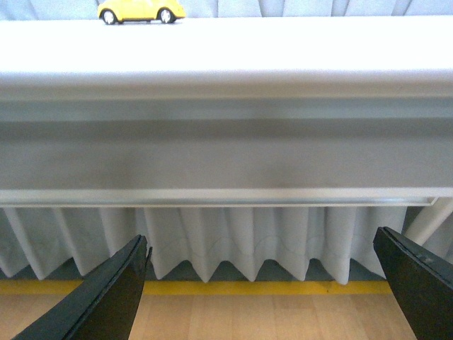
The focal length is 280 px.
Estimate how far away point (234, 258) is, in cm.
79.3
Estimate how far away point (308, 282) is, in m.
0.813
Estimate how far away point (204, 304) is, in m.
0.782
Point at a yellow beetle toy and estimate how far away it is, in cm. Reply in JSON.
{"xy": [140, 10], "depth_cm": 43.2}
